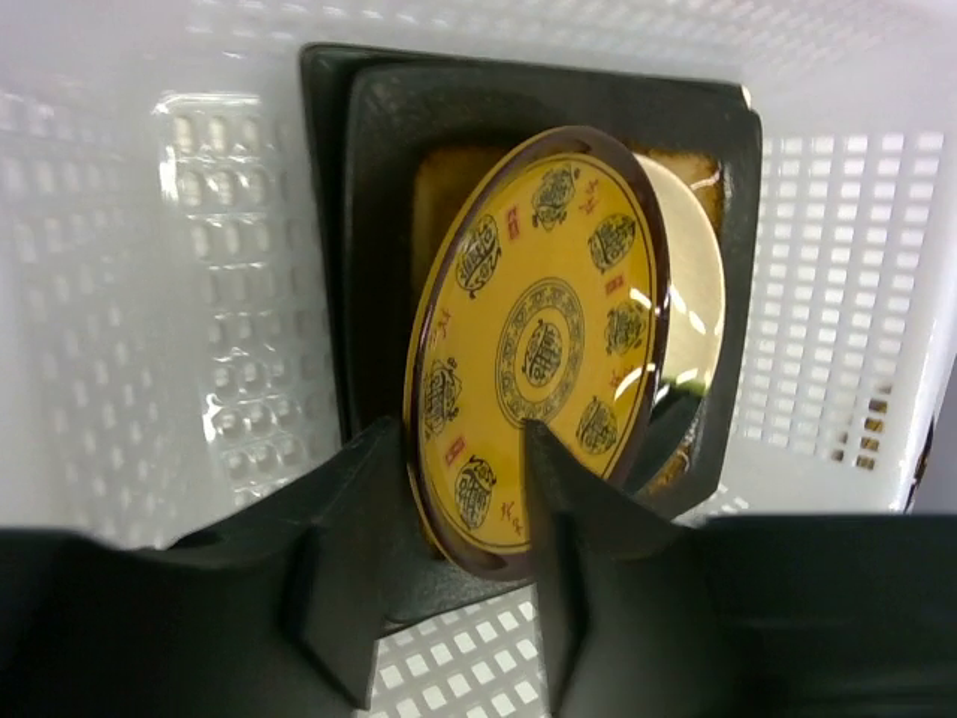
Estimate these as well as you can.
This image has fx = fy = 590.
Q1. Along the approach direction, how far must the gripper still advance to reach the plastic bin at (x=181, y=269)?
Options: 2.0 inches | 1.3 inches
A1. 2.0 inches

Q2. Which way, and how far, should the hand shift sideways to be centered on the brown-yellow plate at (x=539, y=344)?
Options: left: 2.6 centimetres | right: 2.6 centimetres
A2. right: 2.6 centimetres

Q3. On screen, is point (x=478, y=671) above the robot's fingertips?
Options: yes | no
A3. no

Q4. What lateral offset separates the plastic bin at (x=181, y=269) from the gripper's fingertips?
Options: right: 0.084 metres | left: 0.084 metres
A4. left: 0.084 metres

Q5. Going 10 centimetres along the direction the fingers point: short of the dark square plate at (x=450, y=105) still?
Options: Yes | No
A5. No

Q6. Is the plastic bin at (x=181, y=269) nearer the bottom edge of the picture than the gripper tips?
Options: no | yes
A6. no

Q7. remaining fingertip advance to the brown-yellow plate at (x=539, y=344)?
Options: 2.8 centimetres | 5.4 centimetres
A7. 5.4 centimetres

